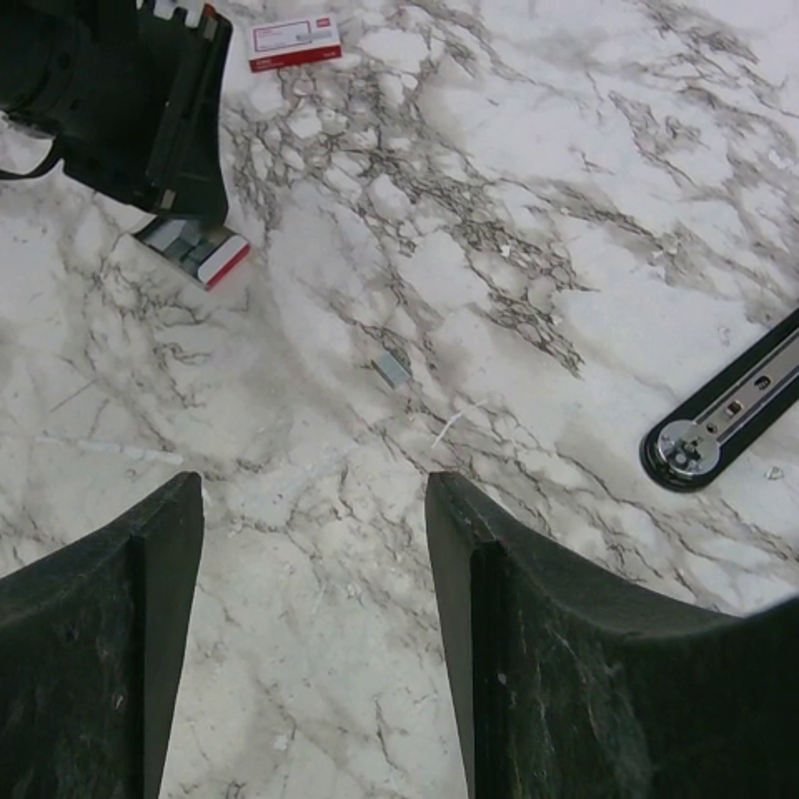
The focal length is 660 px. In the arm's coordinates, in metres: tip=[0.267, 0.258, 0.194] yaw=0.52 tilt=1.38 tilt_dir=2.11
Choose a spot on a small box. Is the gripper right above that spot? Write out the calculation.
Small box: pixel (305, 40)
Where the gripper would land: (365, 622)
Offset right in the picture ≈ -0.030 m
Offset up in the picture ≈ 0.409 m
Picture right, in the arm's axes = (cos(yaw), sin(yaw)) = (cos(0.52), sin(0.52)) = (0.868, 0.497)
Picture up, in the arm's axes = (-sin(yaw), cos(yaw)) = (-0.497, 0.868)
Move = offset right · picture right + offset up · picture up = -0.030 · (0.868, 0.497) + 0.409 · (-0.497, 0.868) = (-0.229, 0.340) m
Target = tip + move = (0.267, 0.258) + (-0.229, 0.340) = (0.038, 0.598) m
Distance to move = √((-0.229)² + 0.340²) = 0.410 m
Lined up (within 0.02 m)? 0.410 ≥ 0.02, so no
